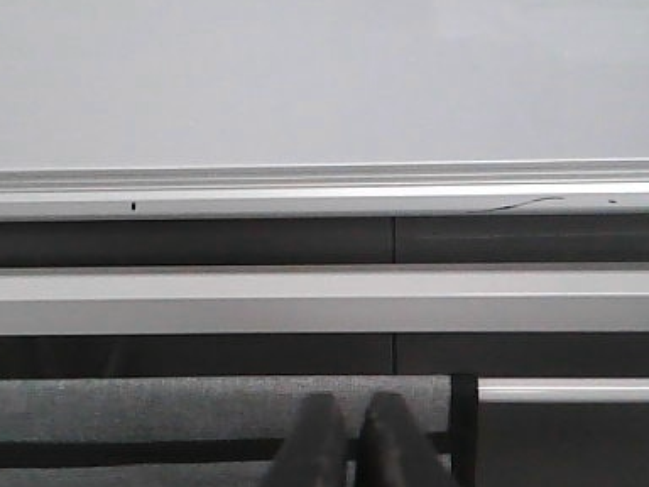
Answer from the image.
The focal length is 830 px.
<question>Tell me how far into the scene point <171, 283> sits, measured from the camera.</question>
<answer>roughly 32 cm</answer>
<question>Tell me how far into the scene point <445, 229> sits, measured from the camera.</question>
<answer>roughly 30 cm</answer>
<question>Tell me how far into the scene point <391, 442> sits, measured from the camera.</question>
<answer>roughly 10 cm</answer>
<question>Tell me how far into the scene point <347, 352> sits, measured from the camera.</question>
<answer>roughly 35 cm</answer>
